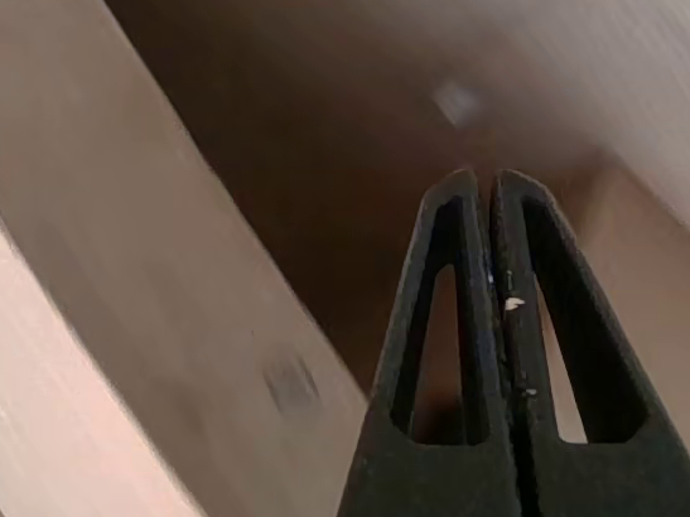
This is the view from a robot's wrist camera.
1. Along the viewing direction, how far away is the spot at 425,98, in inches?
9.3in.
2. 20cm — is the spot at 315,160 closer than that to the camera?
No.
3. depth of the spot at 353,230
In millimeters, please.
301mm.
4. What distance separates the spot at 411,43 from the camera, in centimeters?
22.1cm.
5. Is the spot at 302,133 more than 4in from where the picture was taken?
Yes.
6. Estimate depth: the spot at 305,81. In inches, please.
9.9in.
